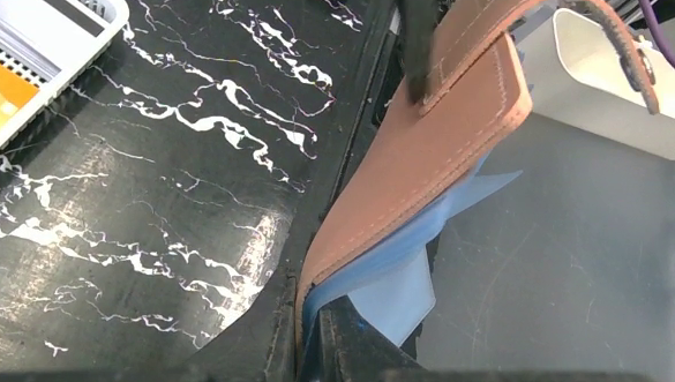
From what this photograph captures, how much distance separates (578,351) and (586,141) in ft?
0.948

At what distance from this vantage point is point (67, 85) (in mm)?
397

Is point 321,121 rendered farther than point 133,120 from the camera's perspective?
Yes

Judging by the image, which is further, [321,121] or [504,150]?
[504,150]

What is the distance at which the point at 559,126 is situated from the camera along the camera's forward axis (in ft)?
2.209

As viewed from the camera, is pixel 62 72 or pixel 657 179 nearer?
pixel 62 72

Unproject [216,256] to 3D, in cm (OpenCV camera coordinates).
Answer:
(-10.0, 5.4, 40.5)

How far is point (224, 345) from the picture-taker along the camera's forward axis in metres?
0.085

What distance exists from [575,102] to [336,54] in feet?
1.003

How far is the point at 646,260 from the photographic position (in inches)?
26.20

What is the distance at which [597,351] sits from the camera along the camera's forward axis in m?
0.567

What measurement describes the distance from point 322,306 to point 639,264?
67.8 cm

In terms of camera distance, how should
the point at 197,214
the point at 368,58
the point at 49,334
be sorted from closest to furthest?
the point at 49,334
the point at 197,214
the point at 368,58

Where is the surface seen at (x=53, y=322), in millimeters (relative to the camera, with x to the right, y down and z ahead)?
(-200, 92, 335)

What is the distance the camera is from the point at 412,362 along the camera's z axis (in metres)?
0.080

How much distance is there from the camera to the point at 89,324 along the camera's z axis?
1.131 ft

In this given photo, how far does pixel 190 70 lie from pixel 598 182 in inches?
20.97

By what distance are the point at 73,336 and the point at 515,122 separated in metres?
0.352

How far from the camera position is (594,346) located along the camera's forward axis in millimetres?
567

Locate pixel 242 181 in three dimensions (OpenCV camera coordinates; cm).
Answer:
(-8.4, -0.8, 44.0)

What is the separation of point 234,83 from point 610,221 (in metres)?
0.506

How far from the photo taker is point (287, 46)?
1.695 ft

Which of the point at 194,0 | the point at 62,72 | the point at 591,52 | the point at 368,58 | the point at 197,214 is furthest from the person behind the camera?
the point at 591,52
